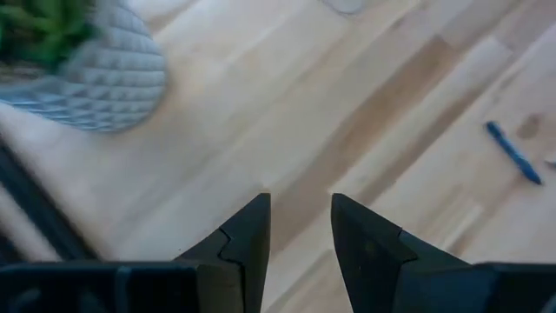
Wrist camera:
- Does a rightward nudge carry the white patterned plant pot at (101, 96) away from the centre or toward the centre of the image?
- toward the centre
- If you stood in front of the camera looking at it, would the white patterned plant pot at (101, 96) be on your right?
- yes
